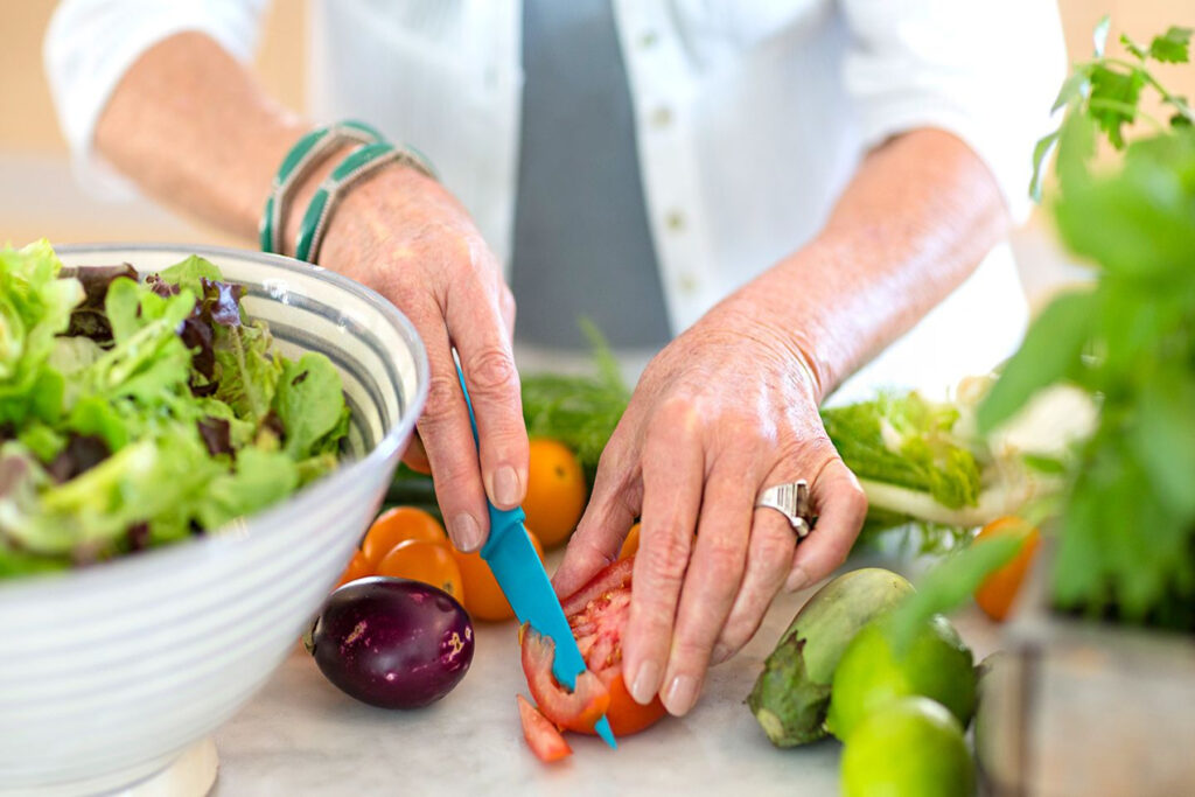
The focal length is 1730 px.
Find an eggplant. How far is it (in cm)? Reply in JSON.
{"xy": [392, 642], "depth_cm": 70.9}
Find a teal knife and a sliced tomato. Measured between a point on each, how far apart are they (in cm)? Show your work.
Teal knife: pixel (532, 585), depth ~ 73.8 cm
Sliced tomato: pixel (602, 648), depth ~ 73.0 cm
Difference across the image ~ 4.0 cm
Depth difference = 73.8 - 73.0 = 0.8 cm
Total distance = sqrt(difference across the image**2 + depth difference**2) = sqrt(4.0**2 + 0.8**2) = 4.1 cm
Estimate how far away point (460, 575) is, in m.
0.801
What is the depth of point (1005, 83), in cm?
101.4
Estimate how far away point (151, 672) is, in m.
0.567
